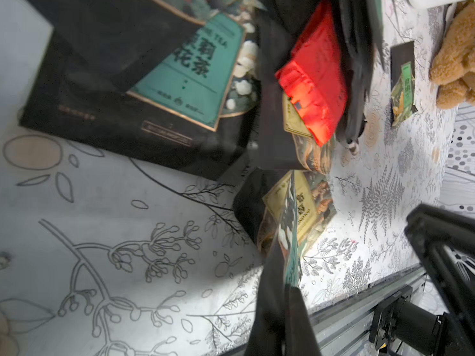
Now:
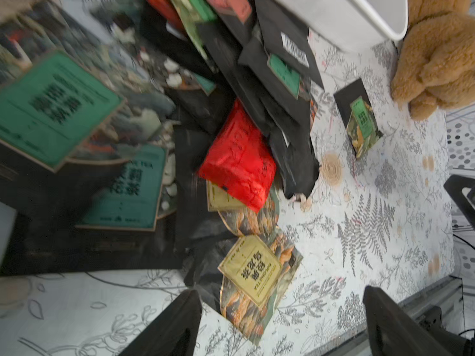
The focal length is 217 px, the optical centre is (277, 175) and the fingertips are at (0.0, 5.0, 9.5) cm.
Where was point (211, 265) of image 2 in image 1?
[260, 193]
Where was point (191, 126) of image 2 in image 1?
[273, 16]
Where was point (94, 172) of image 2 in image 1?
[164, 19]
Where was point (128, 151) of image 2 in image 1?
[204, 12]
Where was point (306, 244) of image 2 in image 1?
[337, 199]
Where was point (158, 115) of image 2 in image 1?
out of view
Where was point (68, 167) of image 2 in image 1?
out of view
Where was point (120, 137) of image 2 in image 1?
out of view
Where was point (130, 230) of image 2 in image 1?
[188, 121]
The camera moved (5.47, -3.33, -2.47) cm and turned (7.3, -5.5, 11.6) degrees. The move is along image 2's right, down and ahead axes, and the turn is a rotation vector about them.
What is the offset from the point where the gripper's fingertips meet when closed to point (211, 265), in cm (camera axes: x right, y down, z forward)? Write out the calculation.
Match in image 1: (260, 193)
Lens distortion: small
Without the rotation = (260, 193) rotated by (-7.3, 5.5, -11.6) degrees = (287, 222)
Parallax in x = 287 - 211 = 76 px
Pixels from centre = 287 - 277 = 10 px
Depth = (focal length * move right - pixels from centre * move ahead) / parallax = (217 * 5.47 - 10 * (-2.47)) / 76 = (1186.99 - (-24.7)) / 76 = 1211.69 / 76 = 15.9 cm
Right of the camera ≈ -4.9 cm
Down from the camera ≈ 6.2 cm
From the fingertips = (right, down, depth) - fingertips = (-4.9, 6.2, 15.9) - (0.0, 5.0, 9.5) = (-4.9, 1.2, 6.4) cm
Would the fingertips close on that exact spot? no
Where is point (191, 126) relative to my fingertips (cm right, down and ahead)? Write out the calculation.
Match in image 1: (273, 16)
Lens distortion: small
Without the rotation = (273, 16) rotated by (-7.3, 5.5, -11.6) degrees = (267, 57)
Parallax in x = 267 - 191 = 76 px
Pixels from centre = 267 - 277 = -10 px
Depth = (focal length * move right - pixels from centre * move ahead) / parallax = (217 * 5.47 - (-10) * (-2.47)) / 76 = (1186.99 - 24.7) / 76 = 1162.29 / 76 = 15.3 cm
Right of the camera ≈ -6.1 cm
Down from the camera ≈ -3.3 cm
From the fingertips = (right, down, depth) - fingertips = (-6.1, -3.3, 15.3) - (0.0, 5.0, 9.5) = (-6.1, -8.3, 5.8) cm
Would the fingertips close on that exact spot? no
